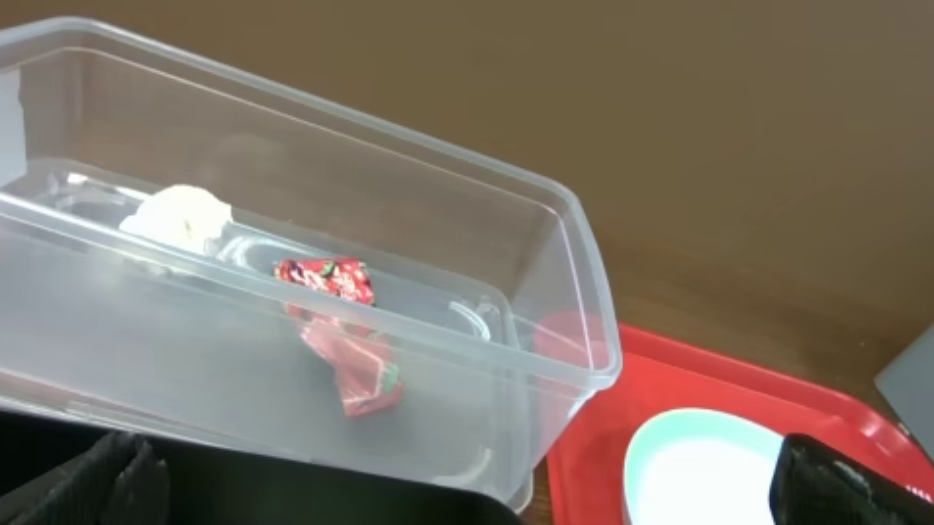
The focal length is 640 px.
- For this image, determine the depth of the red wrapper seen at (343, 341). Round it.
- Roughly 24 cm.
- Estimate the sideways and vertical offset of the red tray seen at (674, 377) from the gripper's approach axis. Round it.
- Shift 14 cm right and 21 cm down.
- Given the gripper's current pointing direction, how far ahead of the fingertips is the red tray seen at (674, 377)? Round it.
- Estimated 29 cm.
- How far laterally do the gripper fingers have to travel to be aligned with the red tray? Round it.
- Roughly 14 cm right.
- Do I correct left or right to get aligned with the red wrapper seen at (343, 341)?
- Going by the photo, left.
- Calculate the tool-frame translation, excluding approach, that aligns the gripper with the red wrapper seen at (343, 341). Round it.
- Go 5 cm left and 6 cm down.
